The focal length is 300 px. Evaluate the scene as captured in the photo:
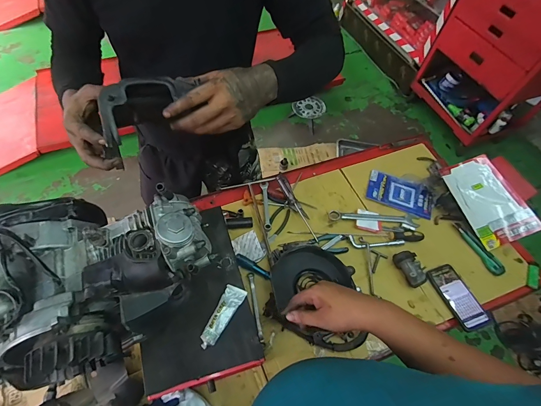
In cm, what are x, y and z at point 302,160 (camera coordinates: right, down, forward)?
(19.9, -27.4, 193.1)

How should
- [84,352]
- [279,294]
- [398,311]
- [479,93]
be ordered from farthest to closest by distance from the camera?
[479,93]
[279,294]
[398,311]
[84,352]

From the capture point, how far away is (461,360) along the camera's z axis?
1.354 feet

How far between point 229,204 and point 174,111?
20.51 inches

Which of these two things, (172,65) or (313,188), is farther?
(313,188)

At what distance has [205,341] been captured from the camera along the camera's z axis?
1.836 ft

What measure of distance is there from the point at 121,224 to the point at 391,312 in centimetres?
45.1

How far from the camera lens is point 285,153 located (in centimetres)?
192.7

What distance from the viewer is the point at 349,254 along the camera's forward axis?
88.4 centimetres

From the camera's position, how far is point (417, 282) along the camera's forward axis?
2.707 ft

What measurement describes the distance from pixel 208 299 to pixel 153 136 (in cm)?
42.2

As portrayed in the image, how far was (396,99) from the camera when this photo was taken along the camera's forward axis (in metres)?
2.278

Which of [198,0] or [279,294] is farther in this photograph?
[279,294]

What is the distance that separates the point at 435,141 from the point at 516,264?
4.607 ft

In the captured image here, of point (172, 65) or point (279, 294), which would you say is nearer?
point (172, 65)

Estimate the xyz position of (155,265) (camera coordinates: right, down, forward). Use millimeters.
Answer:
(-167, 90, 417)

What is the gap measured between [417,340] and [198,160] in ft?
2.033

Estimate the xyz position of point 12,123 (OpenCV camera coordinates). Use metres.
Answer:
(-1.655, -0.513, 1.784)

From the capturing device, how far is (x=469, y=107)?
210.0 cm

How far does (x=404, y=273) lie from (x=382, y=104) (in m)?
1.764

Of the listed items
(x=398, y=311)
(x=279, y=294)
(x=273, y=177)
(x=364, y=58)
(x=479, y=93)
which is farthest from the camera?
(x=364, y=58)

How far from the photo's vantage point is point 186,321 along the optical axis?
23.56 inches

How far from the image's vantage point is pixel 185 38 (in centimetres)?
56.6
